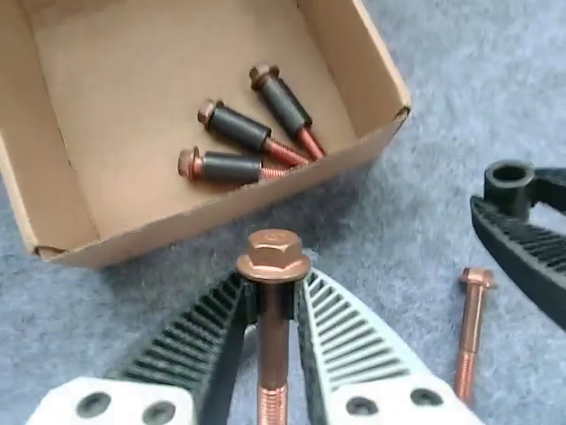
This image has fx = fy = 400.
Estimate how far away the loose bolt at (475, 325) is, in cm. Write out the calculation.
Real span ≈ 7.4 cm
Opposite edges: (471, 404), (479, 269)
Apparent span = √((479 − 471)² + (404 − 269)²) = 135 px
Depth = focal length × real span / apparent span = 400 × 7.4 / 135 = 21.9 cm
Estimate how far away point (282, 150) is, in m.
0.24
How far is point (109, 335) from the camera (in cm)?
22.7
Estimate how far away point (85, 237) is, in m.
0.22
